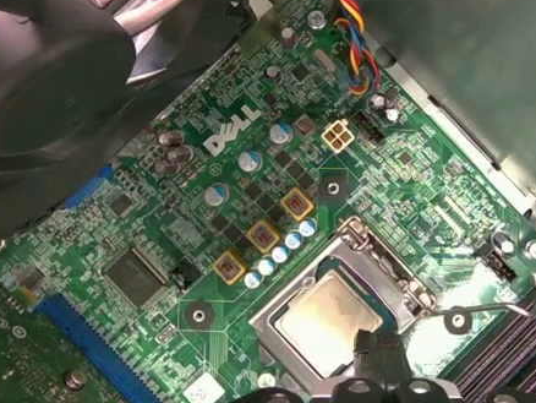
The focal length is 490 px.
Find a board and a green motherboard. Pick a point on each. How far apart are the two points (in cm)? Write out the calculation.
Board: at (11, 359), depth ≈ 15.5 cm
Green motherboard: at (204, 263), depth ≈ 19.8 cm
Offset in the image plane ≈ 5.5 cm
Depth offset = 19.8 - 15.5 = 4.3 cm
Distance = √(offset in the image plane² + depth offset²) = √(5.5² + 4.3²) = 7.0 cm
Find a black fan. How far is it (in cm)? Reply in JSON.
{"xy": [74, 47], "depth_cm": 9.2}
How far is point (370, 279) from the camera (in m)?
0.197
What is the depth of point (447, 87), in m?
0.188
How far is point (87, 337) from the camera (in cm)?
19.0
